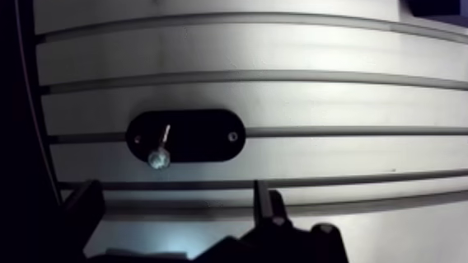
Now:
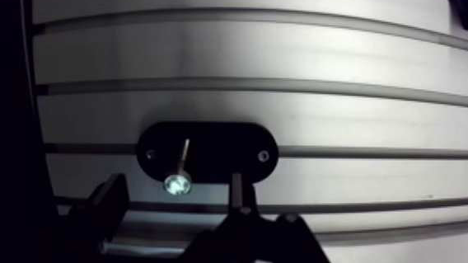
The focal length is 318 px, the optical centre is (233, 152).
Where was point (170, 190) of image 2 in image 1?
[153, 166]
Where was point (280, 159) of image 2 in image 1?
[247, 139]
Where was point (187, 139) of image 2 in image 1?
[168, 125]
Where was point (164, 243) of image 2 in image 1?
[153, 218]
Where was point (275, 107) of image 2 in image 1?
[242, 95]
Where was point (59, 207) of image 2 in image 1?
[62, 191]
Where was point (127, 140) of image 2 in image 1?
[118, 129]
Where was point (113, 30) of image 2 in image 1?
[103, 36]
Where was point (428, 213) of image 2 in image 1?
[393, 187]
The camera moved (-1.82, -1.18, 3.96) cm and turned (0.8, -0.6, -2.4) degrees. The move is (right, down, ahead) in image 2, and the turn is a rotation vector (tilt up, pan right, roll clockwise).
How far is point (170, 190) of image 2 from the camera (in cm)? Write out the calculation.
Same point in image 1: (153, 166)
Lens distortion: small
Corrected for the turn = (153, 166) rotated by (-0.8, 0.6, 2.4) degrees = (156, 167)
Shift in y = 167 - 190 = -23 px
Pixels from centre = 167 - 152 = 15 px
Depth = (focal length * move down - pixels from centre * move ahead) / shift = (318 * (-1.18) - 15 * 3.96) / (-23) = (-375.24 - 59.4) / (-23) = -434.64 / (-23) = 18.9 cm
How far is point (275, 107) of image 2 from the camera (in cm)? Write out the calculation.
Same point in image 1: (242, 95)
Lens distortion: small
Corrected for the turn = (242, 95) rotated by (-0.8, 0.6, 2.4) degrees = (248, 100)
Shift in x = 248 - 275 = -27 px
Pixels from centre = 248 - 233 = 15 px
Depth = (focal length * move right - pixels from centre * move ahead) / shift = (318 * (-1.82) - 15 * 3.96) / (-27) = (-578.76 - 59.4) / (-27) = -638.16 / (-27) = 23.6 cm
